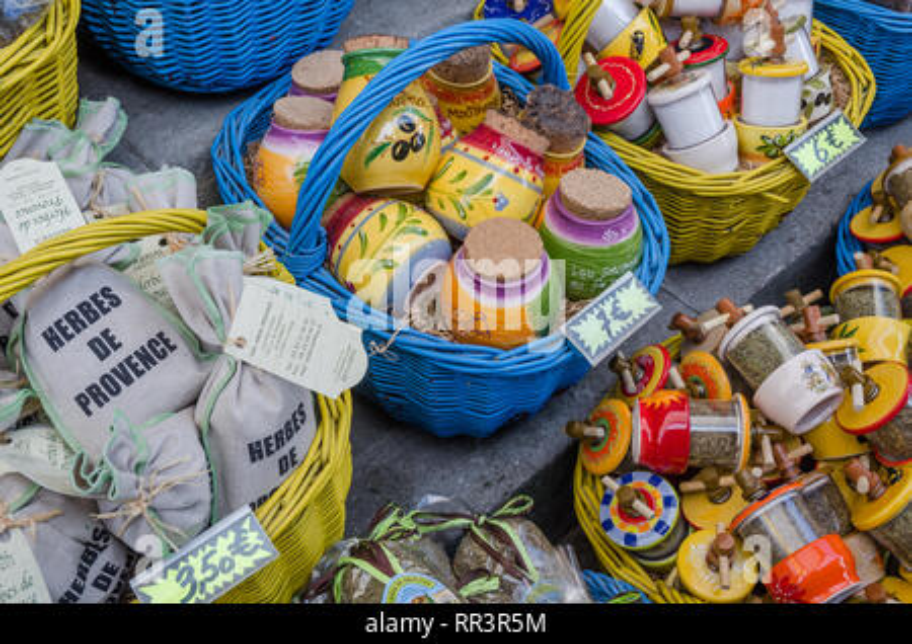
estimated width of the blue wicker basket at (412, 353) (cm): 30.0
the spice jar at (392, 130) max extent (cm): 12.1
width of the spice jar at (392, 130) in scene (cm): 7.9
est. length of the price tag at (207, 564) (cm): 8.4
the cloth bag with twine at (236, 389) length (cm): 18.3
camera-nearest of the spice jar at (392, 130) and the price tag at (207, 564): price tag
